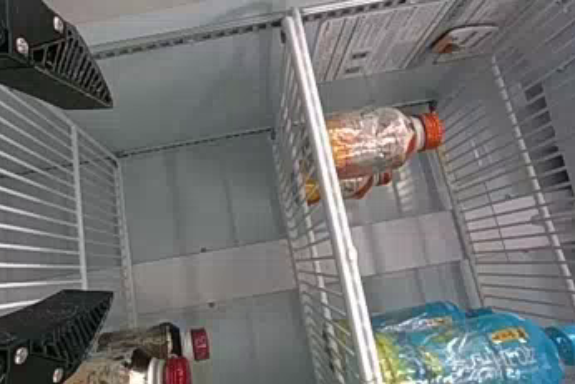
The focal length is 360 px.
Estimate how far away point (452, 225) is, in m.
0.59
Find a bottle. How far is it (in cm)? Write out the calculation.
Location: (378, 137)
Opposite edges: (382, 109), (391, 168)
Apparent span = sqrt((391 - 382)^2 + (168 - 109)^2) = 60 px
Actual span: about 5.7 cm
Depth = focal length * actual span / apparent span = 360 * 5.7 / 60 = 34.2 cm
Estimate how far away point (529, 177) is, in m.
0.44
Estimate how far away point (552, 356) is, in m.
0.29
